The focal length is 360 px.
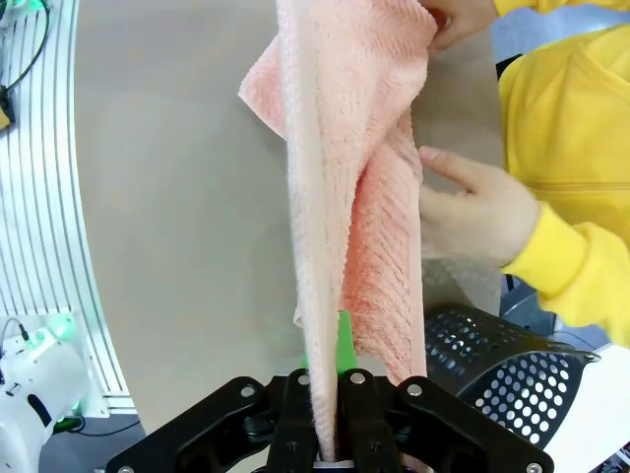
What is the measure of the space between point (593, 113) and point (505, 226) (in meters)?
0.222

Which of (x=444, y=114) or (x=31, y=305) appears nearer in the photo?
(x=444, y=114)

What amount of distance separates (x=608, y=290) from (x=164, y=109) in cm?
53.7

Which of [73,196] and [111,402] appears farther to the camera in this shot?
[111,402]

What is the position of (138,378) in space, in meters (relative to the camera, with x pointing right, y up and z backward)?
(-0.265, -0.201, -0.458)

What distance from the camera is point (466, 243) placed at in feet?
0.935

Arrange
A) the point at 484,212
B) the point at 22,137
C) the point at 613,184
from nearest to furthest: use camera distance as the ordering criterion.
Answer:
the point at 484,212, the point at 613,184, the point at 22,137

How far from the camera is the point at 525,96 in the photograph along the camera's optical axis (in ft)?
1.418

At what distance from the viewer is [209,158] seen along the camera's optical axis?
414 millimetres

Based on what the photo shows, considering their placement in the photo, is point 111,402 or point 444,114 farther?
point 111,402

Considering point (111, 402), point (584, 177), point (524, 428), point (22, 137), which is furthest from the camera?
point (111, 402)

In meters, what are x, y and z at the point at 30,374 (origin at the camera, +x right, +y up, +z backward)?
(-0.486, -0.223, -0.432)

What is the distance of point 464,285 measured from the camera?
51.0 centimetres

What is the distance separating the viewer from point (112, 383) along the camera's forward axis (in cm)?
59.4

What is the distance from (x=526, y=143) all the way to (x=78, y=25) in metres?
0.656

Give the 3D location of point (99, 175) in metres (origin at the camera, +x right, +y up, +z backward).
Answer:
(-0.279, 0.087, -0.394)

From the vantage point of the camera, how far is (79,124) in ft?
1.228

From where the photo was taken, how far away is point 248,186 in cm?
42.9

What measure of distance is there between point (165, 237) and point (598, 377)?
3.226 feet

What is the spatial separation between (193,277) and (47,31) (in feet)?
1.830

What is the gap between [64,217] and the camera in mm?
520

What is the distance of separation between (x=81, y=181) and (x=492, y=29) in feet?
5.571

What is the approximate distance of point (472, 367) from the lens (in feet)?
1.061
